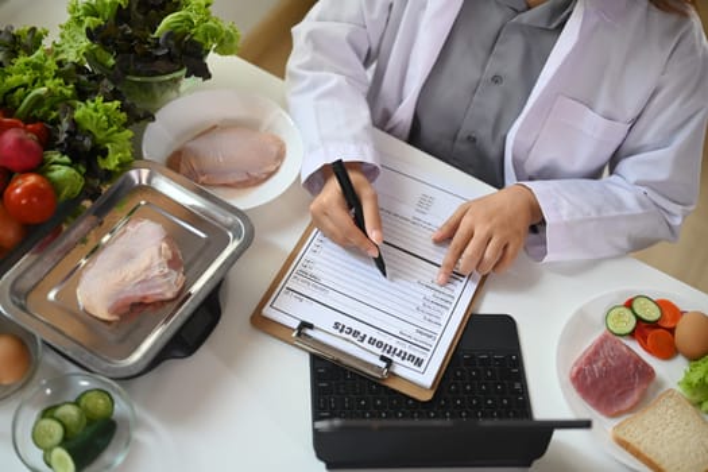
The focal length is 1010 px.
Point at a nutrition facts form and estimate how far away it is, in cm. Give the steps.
Position in the image: (374, 297)
Endpoints: (333, 343), (457, 194)
Size in pixels = sqrt((457 - 333)^2 + (343 - 194)^2) = 194 px
True size: about 22.6 cm
Depth = focal length * true size / size in pixels = 1010 * 22.6 / 194 = 117.7 cm
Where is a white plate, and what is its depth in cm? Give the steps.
Position in the image: (228, 112)
Endpoints: (155, 113), (301, 161)
Size in pixels = sqrt((301 - 155)^2 + (161 - 113)^2) = 154 px
True size: about 19.4 cm
Depth = focal length * true size / size in pixels = 1010 * 19.4 / 154 = 127.2 cm
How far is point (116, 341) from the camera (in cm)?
106.8
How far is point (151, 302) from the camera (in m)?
1.094
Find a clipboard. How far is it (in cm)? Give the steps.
Position in the image: (340, 355)
Endpoints: (259, 304), (440, 374)
Size in pixels = sqrt((440 - 259)^2 + (374 - 304)^2) = 194 px
True size: about 21.7 cm
Depth = focal length * true size / size in pixels = 1010 * 21.7 / 194 = 113.0 cm
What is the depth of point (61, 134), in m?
1.129
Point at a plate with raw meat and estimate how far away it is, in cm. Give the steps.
Position in the image: (227, 144)
Endpoints: (150, 123), (301, 163)
Size in pixels = sqrt((301 - 150)^2 + (163 - 123)^2) = 156 px
True size: about 19.5 cm
Depth = focal length * true size / size in pixels = 1010 * 19.5 / 156 = 126.2 cm
